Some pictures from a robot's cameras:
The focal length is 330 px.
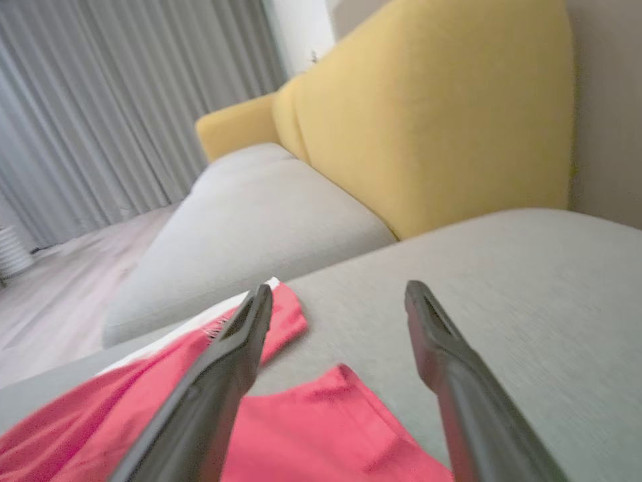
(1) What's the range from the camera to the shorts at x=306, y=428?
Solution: 20 cm.
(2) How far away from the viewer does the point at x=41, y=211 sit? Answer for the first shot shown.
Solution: 326 cm.
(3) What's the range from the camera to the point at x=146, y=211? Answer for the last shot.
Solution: 348 cm.
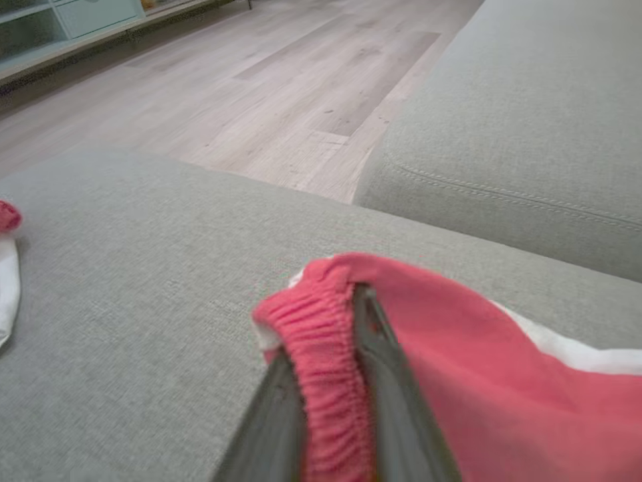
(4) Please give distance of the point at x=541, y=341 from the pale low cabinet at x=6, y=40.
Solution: 234 cm.
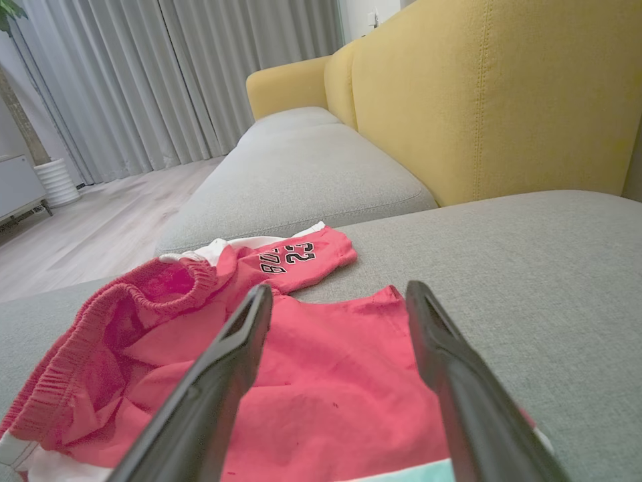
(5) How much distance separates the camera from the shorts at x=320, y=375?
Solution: 19 cm.
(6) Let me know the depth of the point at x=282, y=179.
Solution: 72 cm.
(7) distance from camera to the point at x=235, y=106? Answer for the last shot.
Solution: 342 cm.
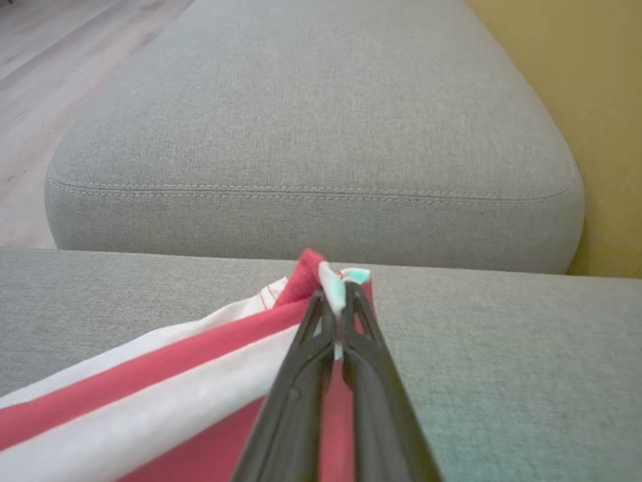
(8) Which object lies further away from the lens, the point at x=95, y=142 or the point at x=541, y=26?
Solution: The point at x=541, y=26.
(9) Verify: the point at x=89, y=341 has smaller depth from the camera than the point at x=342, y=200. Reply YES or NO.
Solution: YES.
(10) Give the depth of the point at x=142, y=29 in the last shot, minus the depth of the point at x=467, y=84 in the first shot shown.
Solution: 112 cm.
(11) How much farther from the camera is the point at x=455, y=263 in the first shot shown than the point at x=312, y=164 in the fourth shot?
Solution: 5 cm.
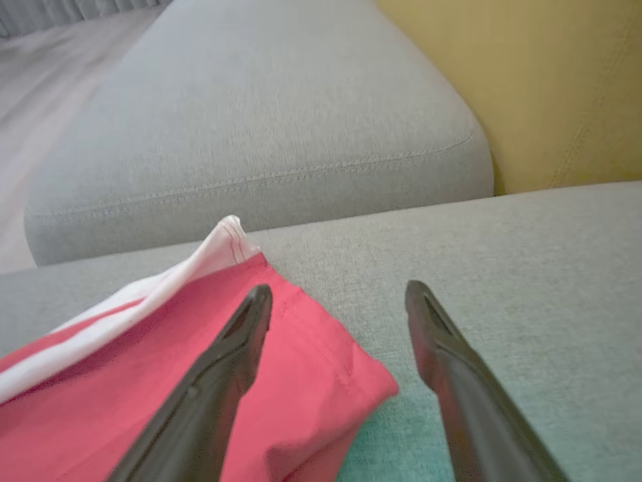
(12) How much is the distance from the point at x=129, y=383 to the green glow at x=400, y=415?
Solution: 13 cm.
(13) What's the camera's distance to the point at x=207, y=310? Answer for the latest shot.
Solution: 19 cm.
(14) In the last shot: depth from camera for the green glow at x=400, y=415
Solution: 13 cm.
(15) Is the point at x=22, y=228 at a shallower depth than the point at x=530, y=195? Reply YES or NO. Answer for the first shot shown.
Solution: NO.
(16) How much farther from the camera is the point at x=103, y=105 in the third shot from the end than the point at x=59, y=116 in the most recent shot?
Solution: 188 cm.
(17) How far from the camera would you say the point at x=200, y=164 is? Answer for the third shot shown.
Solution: 338 cm.
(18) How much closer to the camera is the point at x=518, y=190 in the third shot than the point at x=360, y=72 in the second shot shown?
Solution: 93 cm.
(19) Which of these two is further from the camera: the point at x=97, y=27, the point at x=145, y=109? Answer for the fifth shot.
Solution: The point at x=97, y=27.
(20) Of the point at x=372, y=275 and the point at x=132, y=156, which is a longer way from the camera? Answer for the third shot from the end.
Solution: The point at x=132, y=156.
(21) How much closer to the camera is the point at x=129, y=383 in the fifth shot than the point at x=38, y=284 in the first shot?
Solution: 208 cm.
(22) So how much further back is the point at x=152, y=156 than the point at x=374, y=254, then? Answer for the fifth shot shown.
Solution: 16 cm.
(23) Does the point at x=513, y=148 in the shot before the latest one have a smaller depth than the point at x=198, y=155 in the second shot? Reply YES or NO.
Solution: YES.
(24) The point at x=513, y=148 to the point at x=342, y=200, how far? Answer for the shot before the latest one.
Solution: 17 cm.
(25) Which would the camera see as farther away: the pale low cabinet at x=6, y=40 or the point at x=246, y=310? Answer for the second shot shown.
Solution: The pale low cabinet at x=6, y=40.
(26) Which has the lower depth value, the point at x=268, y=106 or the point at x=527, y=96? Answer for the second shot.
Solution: The point at x=527, y=96.
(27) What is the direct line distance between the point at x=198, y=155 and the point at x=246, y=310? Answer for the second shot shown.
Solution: 101 cm.
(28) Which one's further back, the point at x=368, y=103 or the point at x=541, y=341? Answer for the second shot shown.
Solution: The point at x=368, y=103.
